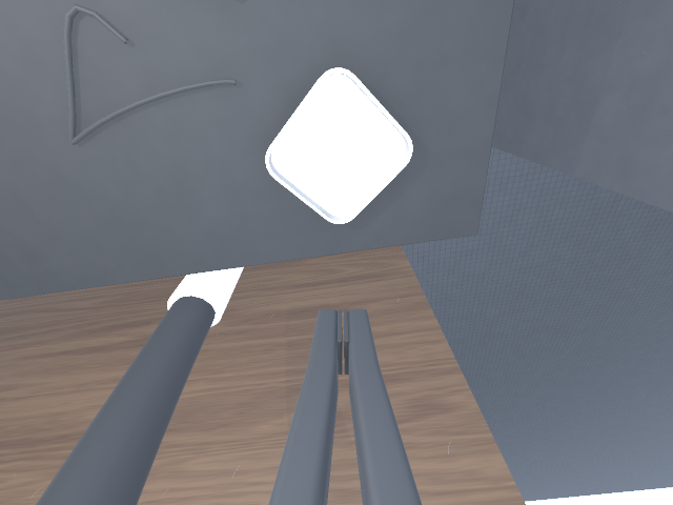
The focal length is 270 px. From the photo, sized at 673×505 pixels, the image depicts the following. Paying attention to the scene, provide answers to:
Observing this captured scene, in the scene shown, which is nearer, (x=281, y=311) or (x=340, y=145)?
(x=340, y=145)

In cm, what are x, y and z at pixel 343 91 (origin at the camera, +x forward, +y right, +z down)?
(31.5, 0.8, -18.9)

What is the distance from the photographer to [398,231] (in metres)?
0.420

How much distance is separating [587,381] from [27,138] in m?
2.957

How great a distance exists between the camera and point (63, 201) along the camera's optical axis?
1.229 ft

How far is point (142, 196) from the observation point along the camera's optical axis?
37.5 centimetres

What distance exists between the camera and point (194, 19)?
27.9 centimetres

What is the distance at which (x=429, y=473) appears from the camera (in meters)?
0.465

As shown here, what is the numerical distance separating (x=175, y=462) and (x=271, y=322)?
376mm

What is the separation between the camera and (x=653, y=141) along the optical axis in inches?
17.18

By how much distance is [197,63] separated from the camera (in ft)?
0.981

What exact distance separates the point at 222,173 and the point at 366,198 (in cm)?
19.9

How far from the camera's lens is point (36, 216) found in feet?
1.261

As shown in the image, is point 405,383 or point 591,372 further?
point 591,372

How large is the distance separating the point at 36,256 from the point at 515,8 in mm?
1159

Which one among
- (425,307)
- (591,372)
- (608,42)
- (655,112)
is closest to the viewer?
(655,112)

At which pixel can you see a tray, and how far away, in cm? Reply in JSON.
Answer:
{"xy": [339, 147], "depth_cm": 34.8}

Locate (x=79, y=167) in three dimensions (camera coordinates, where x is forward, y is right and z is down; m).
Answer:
(0.352, -0.336, -0.111)
